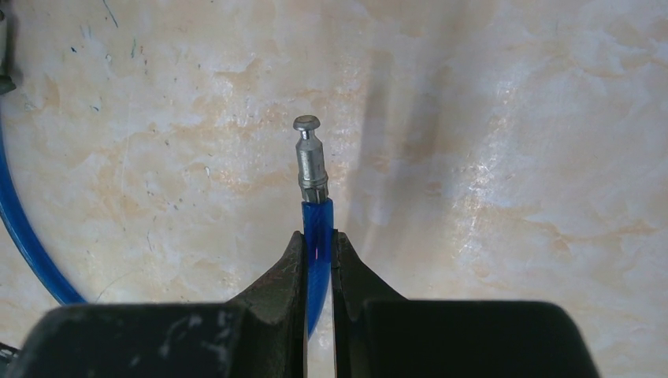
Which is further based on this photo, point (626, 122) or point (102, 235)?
point (102, 235)

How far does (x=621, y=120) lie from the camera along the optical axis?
0.14 m

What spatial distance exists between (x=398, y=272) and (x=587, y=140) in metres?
0.11

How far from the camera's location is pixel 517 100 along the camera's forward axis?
144 millimetres

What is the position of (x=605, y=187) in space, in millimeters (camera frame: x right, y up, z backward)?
(118, 2, -146)

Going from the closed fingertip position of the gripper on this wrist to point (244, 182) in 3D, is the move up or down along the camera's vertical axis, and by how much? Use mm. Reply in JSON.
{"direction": "up", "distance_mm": 26}

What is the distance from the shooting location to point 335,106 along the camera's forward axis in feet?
0.55

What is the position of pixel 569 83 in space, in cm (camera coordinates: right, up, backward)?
(9.5, 4.4, -13.7)

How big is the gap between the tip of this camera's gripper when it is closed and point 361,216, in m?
0.04

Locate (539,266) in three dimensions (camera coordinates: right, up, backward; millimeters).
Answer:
(101, -37, -166)

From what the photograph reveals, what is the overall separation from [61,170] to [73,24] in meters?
0.10

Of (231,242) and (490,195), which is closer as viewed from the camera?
(490,195)

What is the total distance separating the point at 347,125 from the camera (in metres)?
0.17

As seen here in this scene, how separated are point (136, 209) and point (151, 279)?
58mm

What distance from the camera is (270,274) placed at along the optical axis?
0.10m

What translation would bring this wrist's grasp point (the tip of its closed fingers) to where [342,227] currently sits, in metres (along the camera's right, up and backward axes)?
(0.008, 0.000, -0.042)

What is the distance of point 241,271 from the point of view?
0.22 m

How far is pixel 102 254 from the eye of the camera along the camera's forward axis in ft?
0.85

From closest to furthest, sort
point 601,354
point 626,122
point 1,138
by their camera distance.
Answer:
point 626,122, point 601,354, point 1,138

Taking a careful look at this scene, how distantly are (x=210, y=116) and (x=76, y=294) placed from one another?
0.726 feet

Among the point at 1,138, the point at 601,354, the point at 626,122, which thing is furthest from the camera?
the point at 1,138

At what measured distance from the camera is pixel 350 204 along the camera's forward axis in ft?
0.60

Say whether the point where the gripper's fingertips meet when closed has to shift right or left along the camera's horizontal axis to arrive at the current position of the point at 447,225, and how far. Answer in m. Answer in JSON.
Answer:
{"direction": "right", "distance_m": 0.061}

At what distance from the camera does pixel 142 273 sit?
9.96 inches

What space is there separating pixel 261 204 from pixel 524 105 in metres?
0.14

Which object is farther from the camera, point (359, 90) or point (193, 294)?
point (193, 294)

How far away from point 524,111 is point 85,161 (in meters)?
0.27
